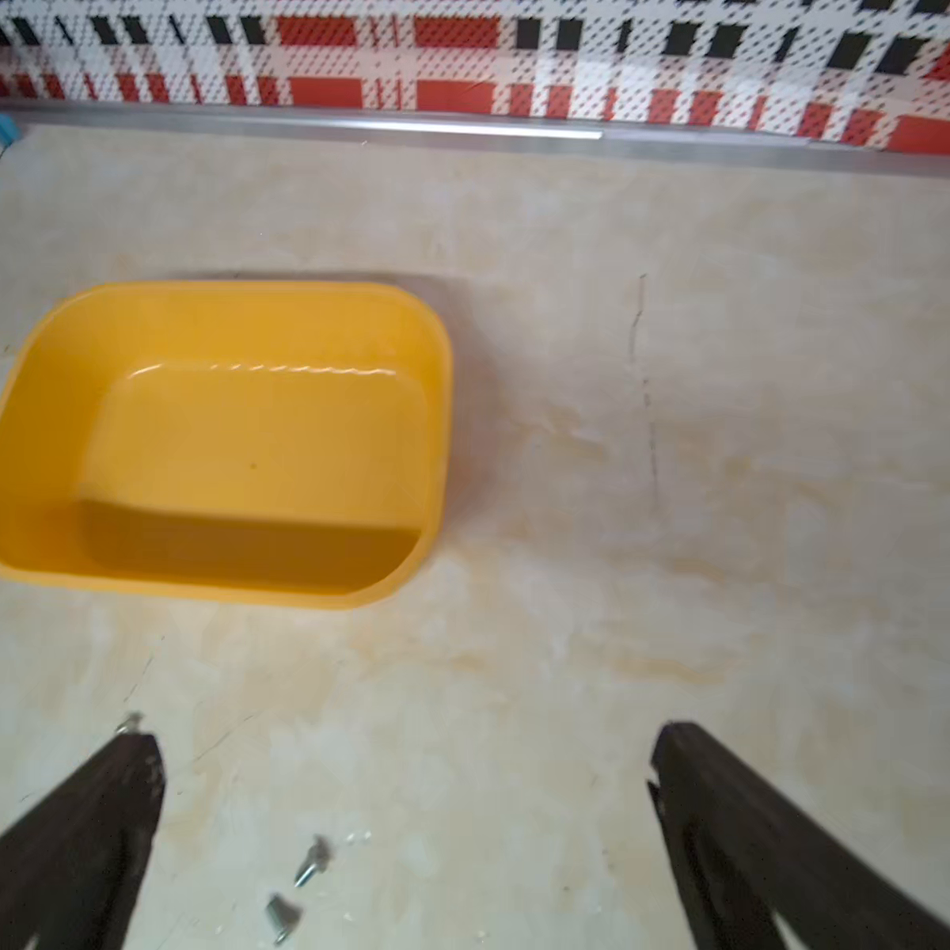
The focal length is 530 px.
1. With depth held fixed, what translation aligns the gripper with the screw at column 282, row 912 in millimeters?
left: 56 / down: 198
2. The screw at column 282, row 912: how far in front of the fingers, along the direction the hand points in millimeters?
74
